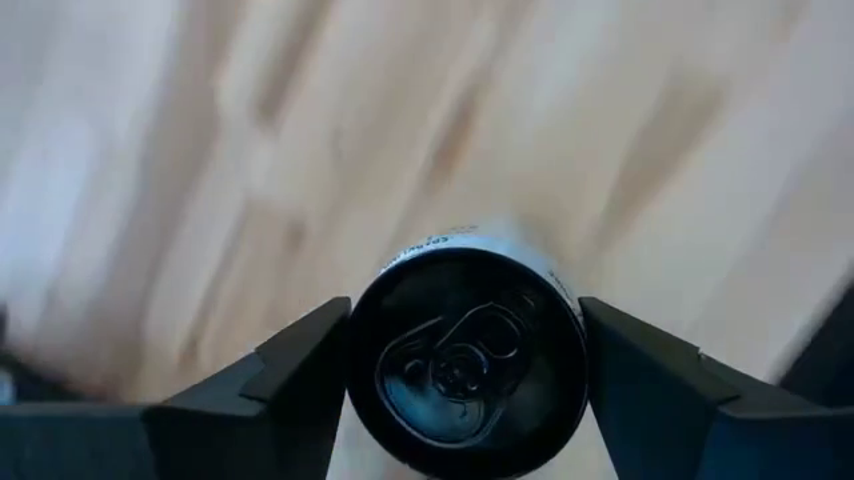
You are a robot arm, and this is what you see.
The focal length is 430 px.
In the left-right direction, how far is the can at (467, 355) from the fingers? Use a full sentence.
The arm's lateral step to align the jaws with the can at (467, 355) is 0.002 meters to the left.
